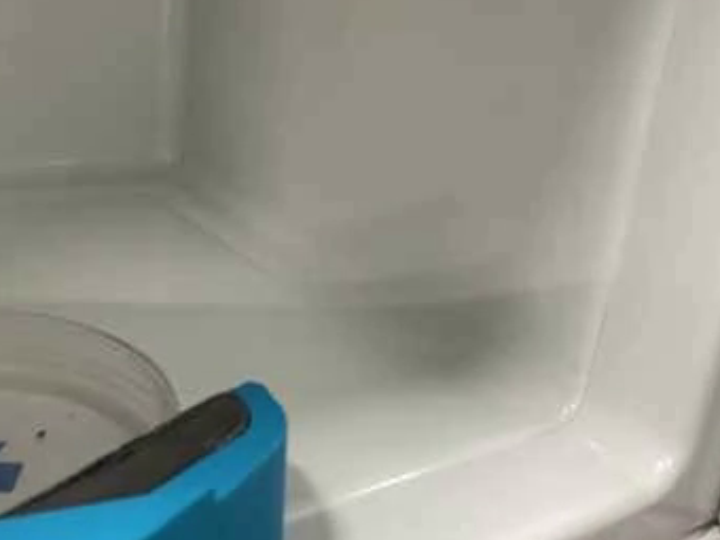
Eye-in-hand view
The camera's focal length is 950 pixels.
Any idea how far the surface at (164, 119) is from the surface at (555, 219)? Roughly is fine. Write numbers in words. Two hundred two millimetres
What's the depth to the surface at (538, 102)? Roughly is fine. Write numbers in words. Two hundred forty-three millimetres
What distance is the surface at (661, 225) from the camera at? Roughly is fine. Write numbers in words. Two hundred eighteen millimetres
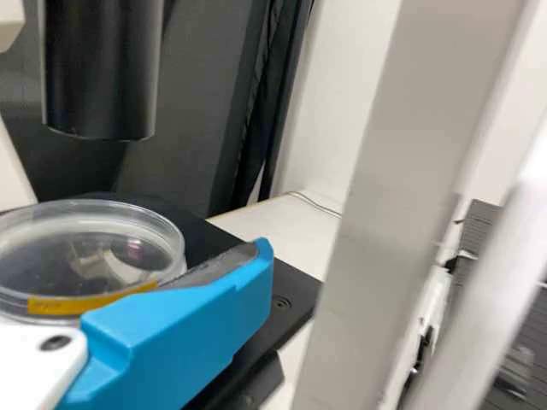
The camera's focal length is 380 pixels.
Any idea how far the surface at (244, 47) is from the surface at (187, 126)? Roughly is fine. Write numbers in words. Two hundred millimetres
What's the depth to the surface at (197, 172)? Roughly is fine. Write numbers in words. Eight hundred nine millimetres
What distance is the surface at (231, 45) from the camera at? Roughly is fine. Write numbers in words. Seven hundred forty-seven millimetres
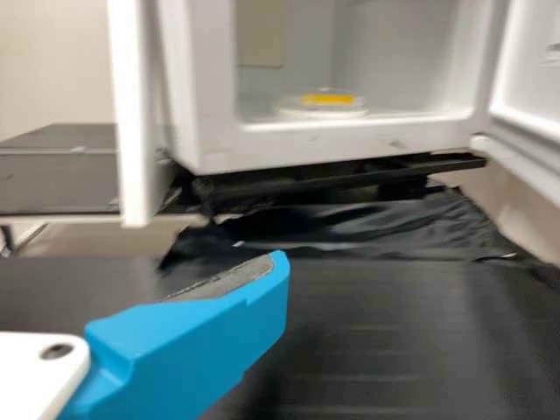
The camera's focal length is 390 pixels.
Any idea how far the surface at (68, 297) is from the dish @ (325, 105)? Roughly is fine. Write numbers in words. Two hundred fifty-two millimetres
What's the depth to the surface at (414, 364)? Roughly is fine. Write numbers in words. One hundred eighty-three millimetres
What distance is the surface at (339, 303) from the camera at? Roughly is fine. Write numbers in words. Two hundred twenty-seven millimetres
